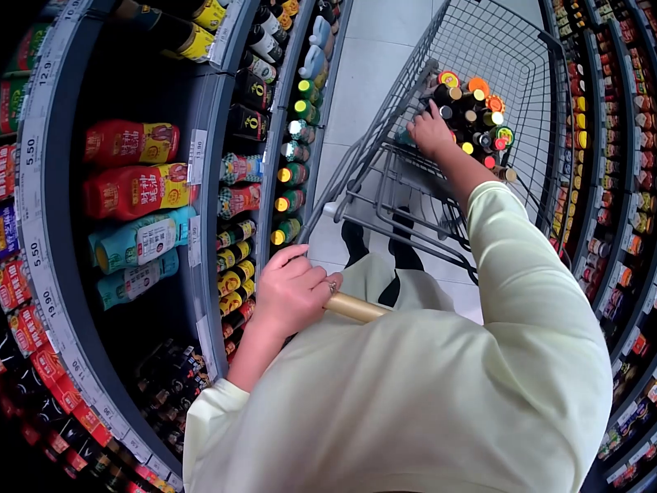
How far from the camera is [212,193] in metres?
0.441

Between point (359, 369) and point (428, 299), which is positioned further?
point (428, 299)

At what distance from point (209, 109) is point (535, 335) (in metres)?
0.550

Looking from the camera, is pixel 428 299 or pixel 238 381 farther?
pixel 428 299

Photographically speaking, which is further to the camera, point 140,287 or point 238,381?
point 140,287

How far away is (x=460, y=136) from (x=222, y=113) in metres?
0.569

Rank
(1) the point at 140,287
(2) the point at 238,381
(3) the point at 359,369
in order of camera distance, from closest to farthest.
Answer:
(3) the point at 359,369
(2) the point at 238,381
(1) the point at 140,287

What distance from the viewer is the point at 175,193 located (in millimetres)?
369

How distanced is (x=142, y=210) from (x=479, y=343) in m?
0.448

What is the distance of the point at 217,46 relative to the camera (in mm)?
313

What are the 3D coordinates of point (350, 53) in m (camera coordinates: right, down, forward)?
(0.088, -0.986, 1.008)

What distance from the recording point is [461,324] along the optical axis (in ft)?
0.662

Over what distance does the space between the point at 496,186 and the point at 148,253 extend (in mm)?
522

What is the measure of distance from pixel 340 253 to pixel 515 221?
42.23 inches

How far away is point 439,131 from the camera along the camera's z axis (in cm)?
41.9

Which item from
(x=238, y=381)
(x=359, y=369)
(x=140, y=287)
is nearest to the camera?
(x=359, y=369)

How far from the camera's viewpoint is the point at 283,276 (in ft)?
0.929

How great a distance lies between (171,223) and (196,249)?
90 millimetres

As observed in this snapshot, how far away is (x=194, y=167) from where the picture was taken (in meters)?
0.390

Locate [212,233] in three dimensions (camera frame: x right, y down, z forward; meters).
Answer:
(-0.233, -0.025, 0.466)

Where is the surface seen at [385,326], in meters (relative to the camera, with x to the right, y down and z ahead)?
(0.053, 0.076, 0.227)

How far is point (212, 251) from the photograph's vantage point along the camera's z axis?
478 millimetres

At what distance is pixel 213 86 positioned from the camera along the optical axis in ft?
1.199
